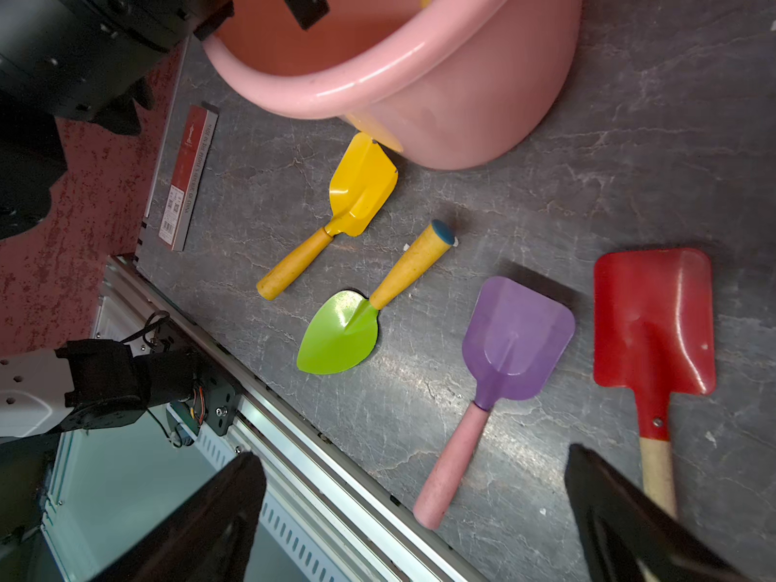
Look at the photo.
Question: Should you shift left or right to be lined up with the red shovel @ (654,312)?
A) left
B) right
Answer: B

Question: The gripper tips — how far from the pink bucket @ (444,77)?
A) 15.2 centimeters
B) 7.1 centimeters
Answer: A

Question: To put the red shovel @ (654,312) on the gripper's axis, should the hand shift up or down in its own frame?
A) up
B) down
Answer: B

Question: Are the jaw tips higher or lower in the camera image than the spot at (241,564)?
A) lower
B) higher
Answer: B

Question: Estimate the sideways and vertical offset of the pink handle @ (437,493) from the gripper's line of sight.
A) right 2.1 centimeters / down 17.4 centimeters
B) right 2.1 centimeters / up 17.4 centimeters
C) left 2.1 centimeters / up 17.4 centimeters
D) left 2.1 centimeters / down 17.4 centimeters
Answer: A

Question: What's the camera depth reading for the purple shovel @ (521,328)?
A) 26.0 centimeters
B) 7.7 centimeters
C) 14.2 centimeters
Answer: A

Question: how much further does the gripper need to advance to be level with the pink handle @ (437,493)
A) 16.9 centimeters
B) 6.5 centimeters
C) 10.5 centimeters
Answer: C

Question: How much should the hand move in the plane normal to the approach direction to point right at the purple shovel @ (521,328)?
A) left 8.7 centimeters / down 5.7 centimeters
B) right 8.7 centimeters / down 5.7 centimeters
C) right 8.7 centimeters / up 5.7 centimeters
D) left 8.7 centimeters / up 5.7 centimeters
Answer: B

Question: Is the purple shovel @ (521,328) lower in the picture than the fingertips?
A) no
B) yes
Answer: A

